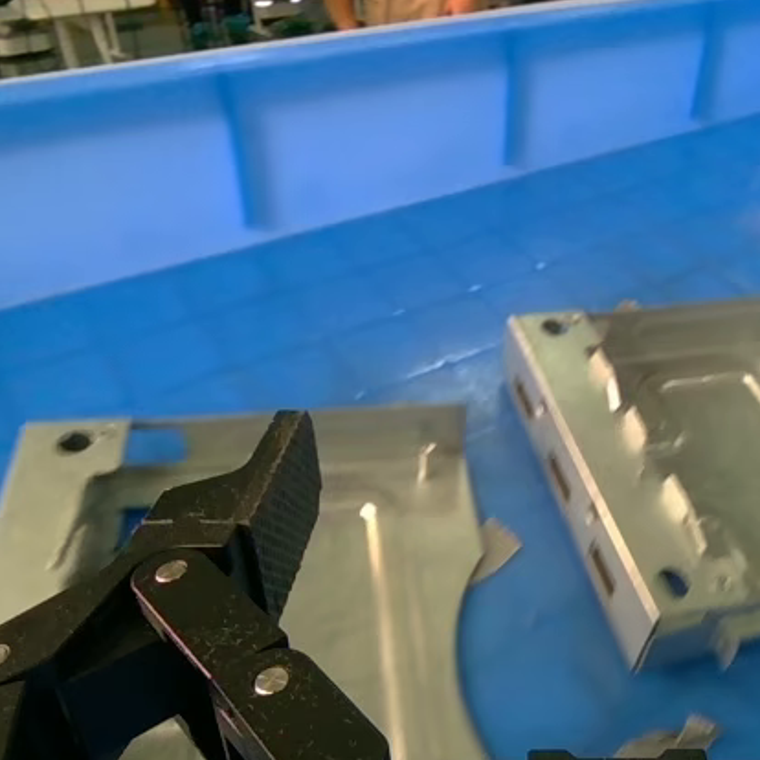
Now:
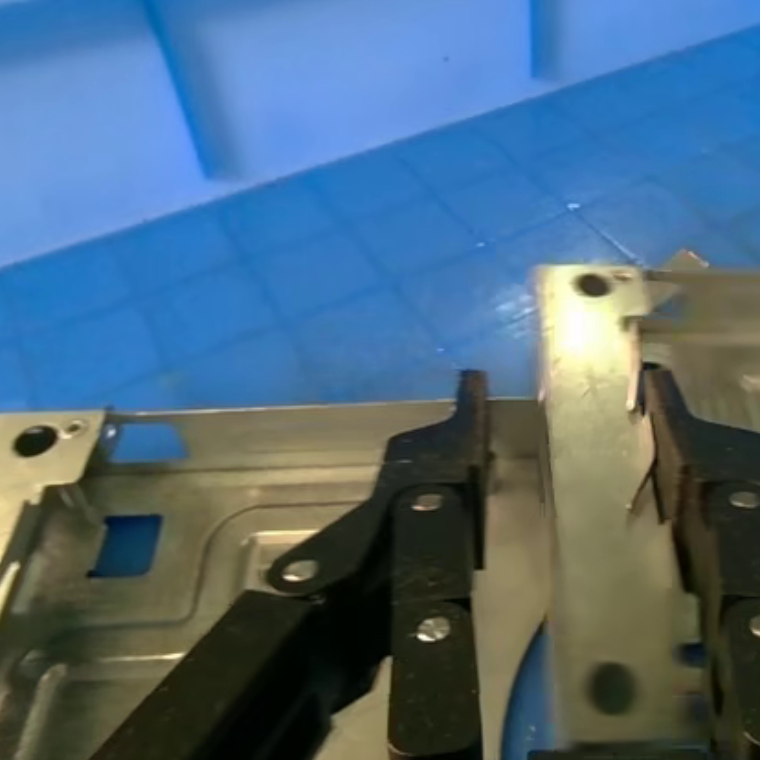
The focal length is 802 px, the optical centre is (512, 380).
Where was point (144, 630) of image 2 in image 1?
hidden
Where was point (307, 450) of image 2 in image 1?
[349, 431]
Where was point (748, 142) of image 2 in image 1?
[672, 224]
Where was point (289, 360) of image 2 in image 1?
[323, 369]
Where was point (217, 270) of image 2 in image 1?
[258, 300]
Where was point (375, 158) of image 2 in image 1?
[379, 220]
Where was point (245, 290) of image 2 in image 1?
[282, 316]
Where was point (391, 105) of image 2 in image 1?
[394, 179]
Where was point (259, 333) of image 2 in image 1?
[298, 348]
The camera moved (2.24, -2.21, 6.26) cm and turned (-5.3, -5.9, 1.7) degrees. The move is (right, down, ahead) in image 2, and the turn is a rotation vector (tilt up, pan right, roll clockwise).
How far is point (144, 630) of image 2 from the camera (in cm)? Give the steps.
Same point in image 1: hidden, so can't triangulate
Depth ≈ 15.8 cm
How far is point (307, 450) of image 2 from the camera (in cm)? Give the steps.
Same point in image 1: (349, 431)
Lens distortion: small
Corrected for the turn = (349, 431) rotated by (5.3, 5.9, -1.7) degrees = (434, 360)
Disparity in x = 434 - 307 = 127 px
Pixels from centre = 434 - 512 = -78 px
Depth = (focal length × move right - pixels from centre × move ahead) / disparity = (802 × 2.24 - (-78) × 6.26) / 127 = (1796.48 - (-488.28)) / 127 = 2284.76 / 127 = 18.0 cm
